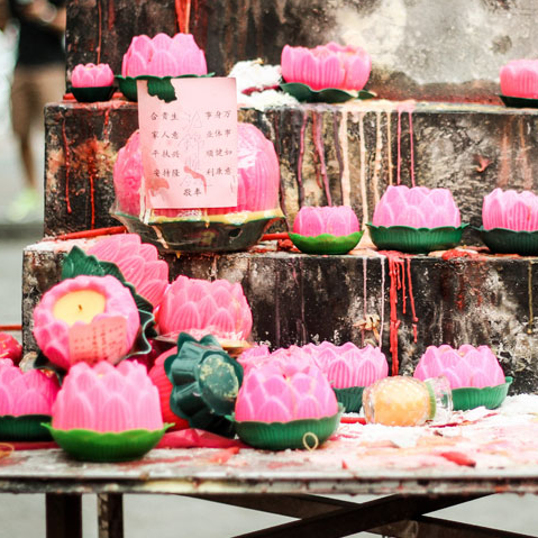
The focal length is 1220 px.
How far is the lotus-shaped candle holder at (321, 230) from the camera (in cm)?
277.1
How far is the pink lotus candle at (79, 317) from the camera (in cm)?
223.0
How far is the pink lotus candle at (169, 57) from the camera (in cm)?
279.5
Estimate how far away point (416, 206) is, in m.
2.777
